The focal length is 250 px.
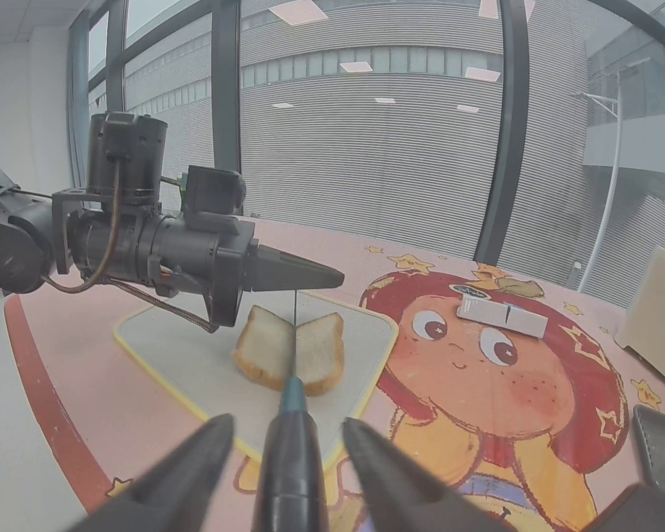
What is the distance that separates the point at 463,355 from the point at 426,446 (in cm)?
11.8

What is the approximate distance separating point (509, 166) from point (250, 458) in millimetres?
1198

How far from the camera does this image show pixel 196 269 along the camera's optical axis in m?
0.157

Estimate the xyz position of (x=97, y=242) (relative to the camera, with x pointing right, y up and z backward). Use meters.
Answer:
(-0.170, 0.022, -0.138)

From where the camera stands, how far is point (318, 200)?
1.435 metres

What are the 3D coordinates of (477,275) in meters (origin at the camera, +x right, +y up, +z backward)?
(0.263, -0.013, -0.439)

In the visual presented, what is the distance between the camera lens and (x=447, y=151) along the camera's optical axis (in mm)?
1108

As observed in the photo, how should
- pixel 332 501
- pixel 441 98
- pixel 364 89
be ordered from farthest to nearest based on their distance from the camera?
pixel 364 89, pixel 441 98, pixel 332 501

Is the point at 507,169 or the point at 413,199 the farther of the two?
the point at 413,199

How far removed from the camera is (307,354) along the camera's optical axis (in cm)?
19.9

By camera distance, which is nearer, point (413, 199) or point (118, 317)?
point (118, 317)

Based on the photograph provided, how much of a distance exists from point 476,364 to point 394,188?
1.154 m

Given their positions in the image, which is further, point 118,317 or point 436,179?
point 436,179

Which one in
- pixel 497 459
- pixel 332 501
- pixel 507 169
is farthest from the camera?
pixel 507 169

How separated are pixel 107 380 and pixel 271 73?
163.5 cm

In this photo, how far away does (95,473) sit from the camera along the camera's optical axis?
0.267 ft

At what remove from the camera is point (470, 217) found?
3.808 ft

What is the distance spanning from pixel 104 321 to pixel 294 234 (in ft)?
1.324

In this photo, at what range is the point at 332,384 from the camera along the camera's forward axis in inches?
7.19

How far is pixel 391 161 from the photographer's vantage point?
1220 millimetres

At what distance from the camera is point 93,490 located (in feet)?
0.234

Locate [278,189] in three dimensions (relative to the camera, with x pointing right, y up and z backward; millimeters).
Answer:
(-315, 467, -1498)

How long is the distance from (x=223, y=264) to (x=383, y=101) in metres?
1.301
